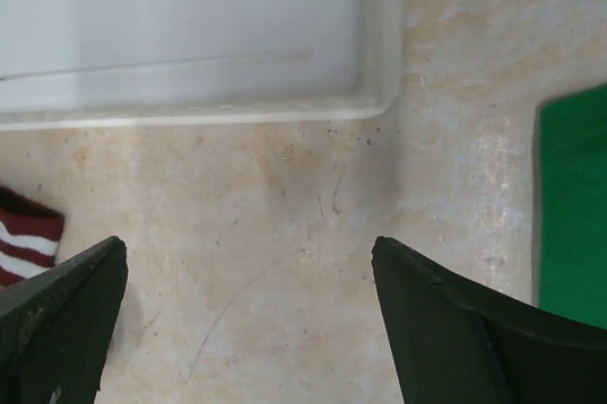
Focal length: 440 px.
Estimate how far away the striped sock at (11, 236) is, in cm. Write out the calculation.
Actual size ≈ 6.0 cm
Endpoints: (1, 283), (21, 197)
Apparent size = √((21 - 1)² + (283 - 197)²) = 88 px
Distance from the camera = focal length × actual size / apparent size = 440 × 6.0 / 88 = 30.0 cm
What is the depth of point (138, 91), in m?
0.171
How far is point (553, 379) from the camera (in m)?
0.061
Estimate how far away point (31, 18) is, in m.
0.180
